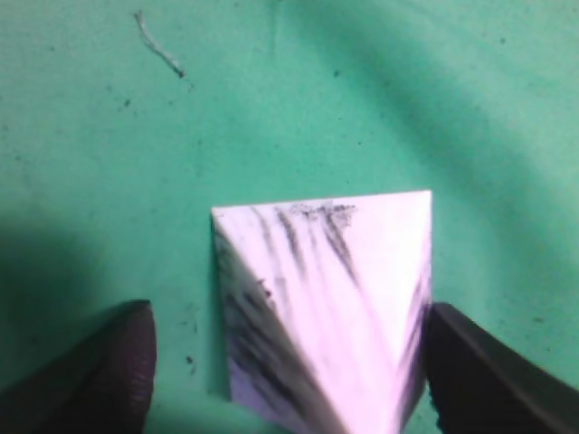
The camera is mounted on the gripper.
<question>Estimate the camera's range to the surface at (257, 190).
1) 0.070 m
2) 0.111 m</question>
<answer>2</answer>
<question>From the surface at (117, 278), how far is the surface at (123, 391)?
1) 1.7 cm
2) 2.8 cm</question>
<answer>2</answer>
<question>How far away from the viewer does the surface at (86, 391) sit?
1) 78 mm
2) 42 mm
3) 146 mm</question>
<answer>1</answer>
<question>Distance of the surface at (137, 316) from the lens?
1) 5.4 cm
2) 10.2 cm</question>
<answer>2</answer>
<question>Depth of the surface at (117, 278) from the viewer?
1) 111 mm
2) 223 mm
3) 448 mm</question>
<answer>1</answer>
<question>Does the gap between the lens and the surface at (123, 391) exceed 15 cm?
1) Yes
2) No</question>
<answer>2</answer>
